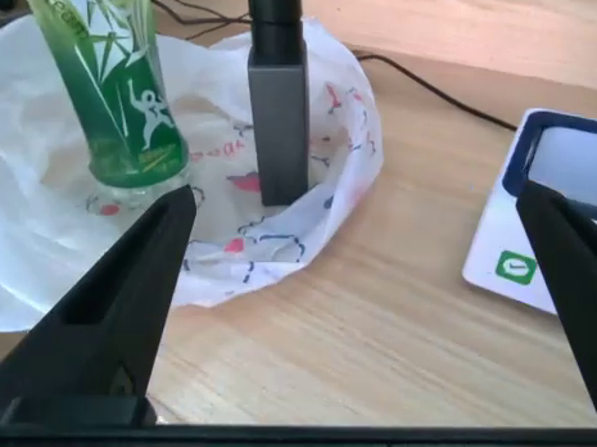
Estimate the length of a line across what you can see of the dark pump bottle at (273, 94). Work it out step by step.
Real size: about 3.5 cm
Edge pixels: (250, 96), (306, 93)
Size in the image = sqrt((306 - 250)^2 + (96 - 93)^2) = 56 px
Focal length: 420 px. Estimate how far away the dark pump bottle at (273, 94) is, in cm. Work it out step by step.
Depth = focal length * real size / size in the image = 420 * 3.5 / 56 = 26.2 cm
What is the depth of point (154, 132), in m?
0.27
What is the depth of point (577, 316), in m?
0.09
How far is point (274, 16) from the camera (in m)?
0.23
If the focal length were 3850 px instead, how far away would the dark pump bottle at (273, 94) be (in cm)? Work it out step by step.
Depth = focal length * real size / size in the image = 3850 * 3.5 / 56 = 240.6 cm
